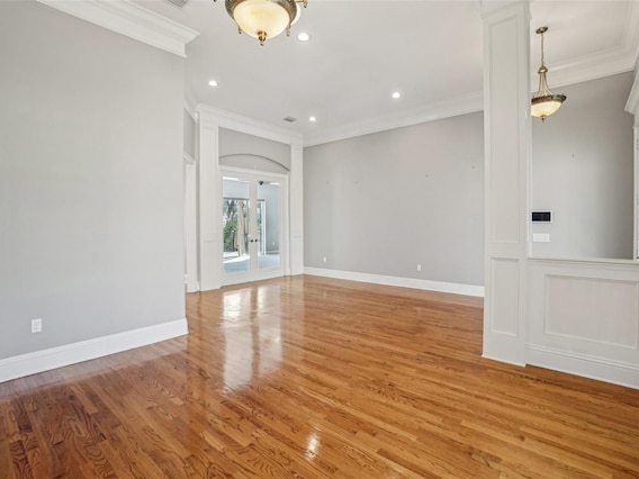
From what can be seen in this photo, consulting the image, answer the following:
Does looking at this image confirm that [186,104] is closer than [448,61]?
No

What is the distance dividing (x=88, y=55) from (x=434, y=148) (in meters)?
5.43

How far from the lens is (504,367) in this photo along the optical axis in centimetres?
299

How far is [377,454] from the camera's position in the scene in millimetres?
1859

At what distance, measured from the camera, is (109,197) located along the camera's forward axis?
3.44 metres

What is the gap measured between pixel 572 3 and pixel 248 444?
4.97 meters

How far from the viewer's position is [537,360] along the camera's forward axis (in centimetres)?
299

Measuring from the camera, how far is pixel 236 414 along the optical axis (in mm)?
2302

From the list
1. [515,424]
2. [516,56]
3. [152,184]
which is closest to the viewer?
[515,424]

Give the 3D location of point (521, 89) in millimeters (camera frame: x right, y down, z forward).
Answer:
(1850, -1375, 2968)

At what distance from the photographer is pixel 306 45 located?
13.5 feet

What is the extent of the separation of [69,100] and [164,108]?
911mm

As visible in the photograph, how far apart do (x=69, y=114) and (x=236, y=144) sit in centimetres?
412

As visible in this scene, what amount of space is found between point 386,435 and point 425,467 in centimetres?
31

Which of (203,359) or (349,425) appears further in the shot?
(203,359)

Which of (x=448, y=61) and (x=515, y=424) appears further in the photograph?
(x=448, y=61)

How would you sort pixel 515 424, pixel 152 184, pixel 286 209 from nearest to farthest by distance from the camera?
pixel 515 424, pixel 152 184, pixel 286 209

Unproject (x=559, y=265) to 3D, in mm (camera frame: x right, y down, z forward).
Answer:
(2166, 237, 2915)

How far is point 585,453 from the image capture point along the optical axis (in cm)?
184

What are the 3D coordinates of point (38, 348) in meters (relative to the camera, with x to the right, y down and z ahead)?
(-2.54, 0.98, 3.03)

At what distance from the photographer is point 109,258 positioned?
345 centimetres

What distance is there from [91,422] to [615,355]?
13.2 ft

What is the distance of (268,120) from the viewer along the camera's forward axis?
7.26 meters
